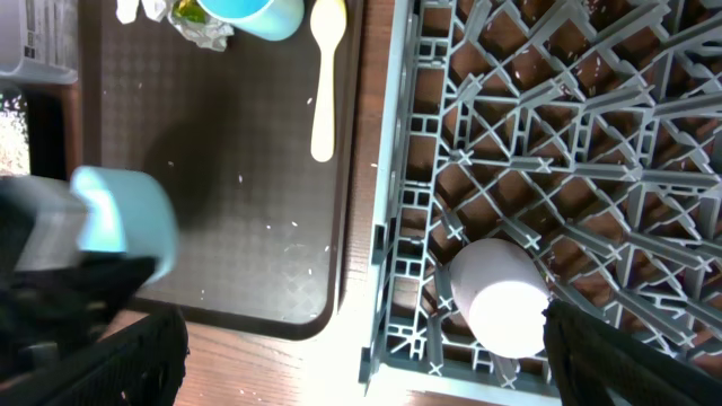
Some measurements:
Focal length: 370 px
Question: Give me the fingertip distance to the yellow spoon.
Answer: 11.0 inches

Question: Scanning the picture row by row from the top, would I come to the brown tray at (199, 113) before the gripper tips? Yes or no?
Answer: Yes

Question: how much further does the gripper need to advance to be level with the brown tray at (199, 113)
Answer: 12.3 inches

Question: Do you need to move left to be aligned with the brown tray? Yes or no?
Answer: Yes

